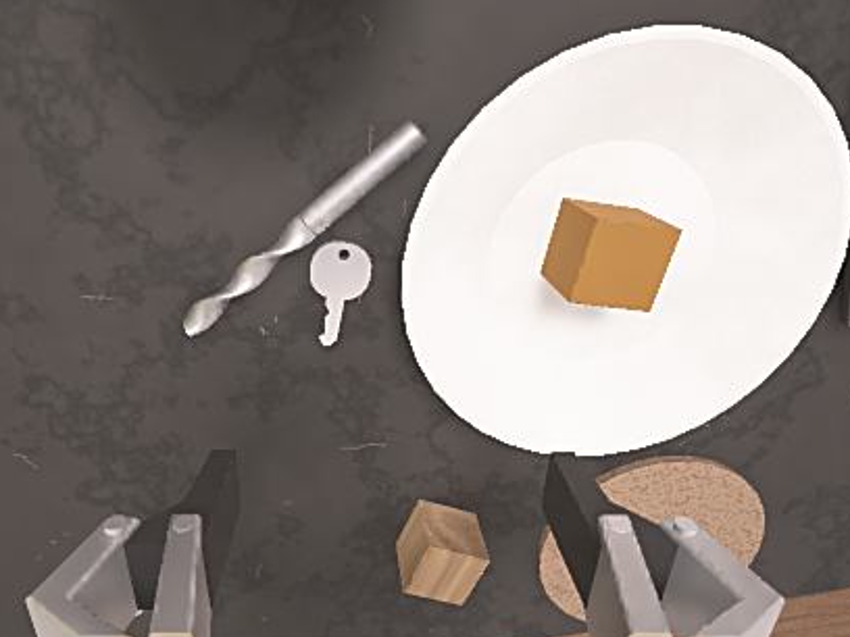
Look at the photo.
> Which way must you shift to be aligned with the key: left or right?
left
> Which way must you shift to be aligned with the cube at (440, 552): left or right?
right
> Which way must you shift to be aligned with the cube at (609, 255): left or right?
right
